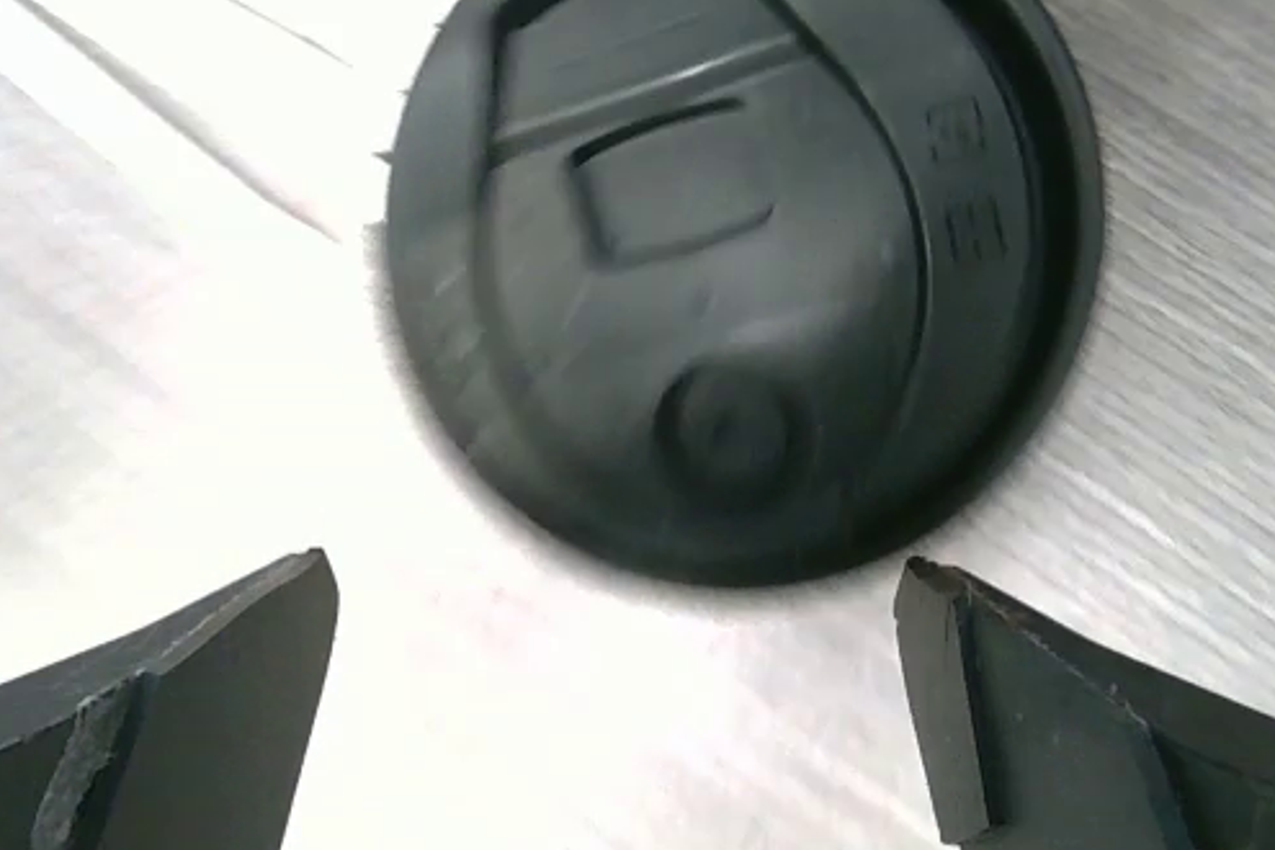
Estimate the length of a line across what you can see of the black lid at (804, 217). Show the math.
Real size ~ 8.1 cm
Edges: (390, 217), (1101, 217)
Size in the image = 1101 - 390 = 711 px
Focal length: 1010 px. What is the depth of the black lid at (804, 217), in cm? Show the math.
Distance = focal length * real size / size in the image = 1010 * 8.1 / 711 = 11.5 cm
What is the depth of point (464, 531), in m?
0.246
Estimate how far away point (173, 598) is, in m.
0.276
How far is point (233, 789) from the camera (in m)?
0.115
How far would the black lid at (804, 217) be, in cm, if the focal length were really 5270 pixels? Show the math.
Distance = focal length * real size / size in the image = 5270 * 8.1 / 711 = 60.0 cm
